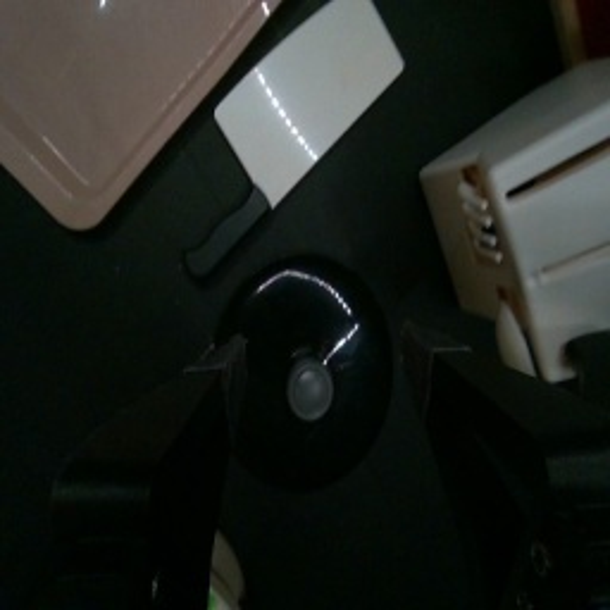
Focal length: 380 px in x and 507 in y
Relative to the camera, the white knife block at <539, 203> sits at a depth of 0.15 meters.
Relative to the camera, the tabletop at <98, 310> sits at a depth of 0.21 meters.
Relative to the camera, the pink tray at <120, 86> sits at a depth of 0.20 meters.
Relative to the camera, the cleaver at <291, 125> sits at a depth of 0.22 meters.
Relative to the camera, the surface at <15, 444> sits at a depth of 0.21 meters.
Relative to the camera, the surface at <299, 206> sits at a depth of 0.22 meters.
